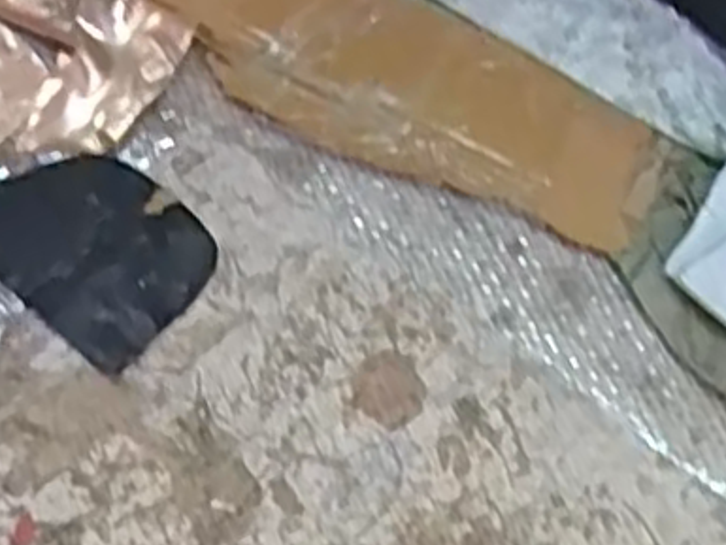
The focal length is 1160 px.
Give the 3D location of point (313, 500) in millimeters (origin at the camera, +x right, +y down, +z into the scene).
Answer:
(-20, 91, 469)

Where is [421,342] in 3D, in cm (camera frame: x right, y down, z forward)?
(2.4, 3.0, 50.5)

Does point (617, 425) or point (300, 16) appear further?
point (300, 16)

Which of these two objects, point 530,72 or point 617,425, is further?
point 530,72

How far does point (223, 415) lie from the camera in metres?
0.48

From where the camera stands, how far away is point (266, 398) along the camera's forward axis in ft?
1.59

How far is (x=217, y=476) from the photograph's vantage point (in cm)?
46.7

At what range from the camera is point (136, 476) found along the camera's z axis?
46.1cm

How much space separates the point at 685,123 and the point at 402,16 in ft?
0.47

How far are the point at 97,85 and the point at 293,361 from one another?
0.16 metres

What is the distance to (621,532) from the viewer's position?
0.48 metres

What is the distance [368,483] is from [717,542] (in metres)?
0.14

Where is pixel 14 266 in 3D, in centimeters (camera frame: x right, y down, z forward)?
(-15.2, -0.3, 49.4)

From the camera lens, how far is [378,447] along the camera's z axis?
482mm

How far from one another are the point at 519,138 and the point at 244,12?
0.482ft

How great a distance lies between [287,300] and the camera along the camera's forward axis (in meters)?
0.50

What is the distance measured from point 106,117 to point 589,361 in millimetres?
242

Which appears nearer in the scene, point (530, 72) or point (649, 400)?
point (649, 400)

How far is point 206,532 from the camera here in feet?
1.50

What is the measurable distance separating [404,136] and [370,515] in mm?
176

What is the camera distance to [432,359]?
503 mm
